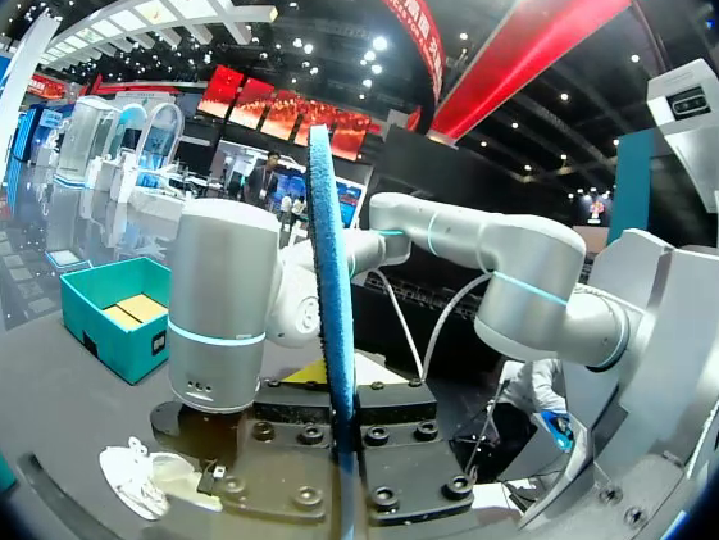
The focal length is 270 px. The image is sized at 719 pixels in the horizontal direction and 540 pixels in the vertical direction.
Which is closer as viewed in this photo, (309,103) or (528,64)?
(528,64)

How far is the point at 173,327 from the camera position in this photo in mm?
189

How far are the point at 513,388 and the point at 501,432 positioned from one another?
27.2 centimetres

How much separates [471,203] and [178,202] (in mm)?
4814

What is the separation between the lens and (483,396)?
2.248 metres

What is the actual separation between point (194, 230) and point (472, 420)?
2.240 metres

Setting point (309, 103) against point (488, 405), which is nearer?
point (488, 405)

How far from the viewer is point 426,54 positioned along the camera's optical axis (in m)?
3.537

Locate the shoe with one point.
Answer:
(137, 479)

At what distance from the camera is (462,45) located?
3501 mm

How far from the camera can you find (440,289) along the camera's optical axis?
253.9cm

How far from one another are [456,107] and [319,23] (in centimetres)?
326.6

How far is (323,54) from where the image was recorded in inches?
184.44

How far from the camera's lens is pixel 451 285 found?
2.533 metres

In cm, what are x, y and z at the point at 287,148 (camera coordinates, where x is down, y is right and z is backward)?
(-298.3, -176.7, -604.2)

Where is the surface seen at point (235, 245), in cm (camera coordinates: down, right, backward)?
(-1.8, -9.5, -19.1)

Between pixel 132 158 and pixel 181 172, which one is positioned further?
pixel 181 172

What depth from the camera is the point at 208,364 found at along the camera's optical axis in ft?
0.623

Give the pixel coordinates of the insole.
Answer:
(331,322)
